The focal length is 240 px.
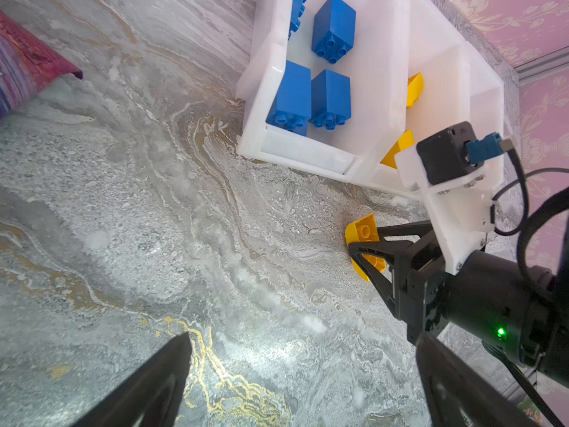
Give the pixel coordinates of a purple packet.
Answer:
(2, 74)

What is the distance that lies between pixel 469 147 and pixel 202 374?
0.812ft

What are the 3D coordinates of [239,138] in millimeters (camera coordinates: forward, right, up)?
(215, -39, 62)

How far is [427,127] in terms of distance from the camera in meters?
0.289

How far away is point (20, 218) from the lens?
0.499ft

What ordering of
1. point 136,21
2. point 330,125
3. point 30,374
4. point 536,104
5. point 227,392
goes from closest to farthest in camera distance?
point 30,374 → point 136,21 → point 227,392 → point 330,125 → point 536,104

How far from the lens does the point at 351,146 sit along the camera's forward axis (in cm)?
23.1

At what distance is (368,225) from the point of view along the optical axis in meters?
0.259

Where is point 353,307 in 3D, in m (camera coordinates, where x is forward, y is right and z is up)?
(0.275, 0.081, -0.103)

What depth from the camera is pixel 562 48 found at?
0.524m

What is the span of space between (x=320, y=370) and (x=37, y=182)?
27.2 centimetres

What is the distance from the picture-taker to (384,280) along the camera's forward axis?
223mm

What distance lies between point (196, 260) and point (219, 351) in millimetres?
74

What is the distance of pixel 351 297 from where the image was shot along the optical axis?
10.83 inches

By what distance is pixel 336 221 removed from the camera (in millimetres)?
266

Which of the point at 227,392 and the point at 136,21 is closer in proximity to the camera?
the point at 136,21

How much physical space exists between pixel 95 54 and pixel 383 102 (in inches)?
8.50

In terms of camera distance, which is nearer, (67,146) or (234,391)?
(67,146)
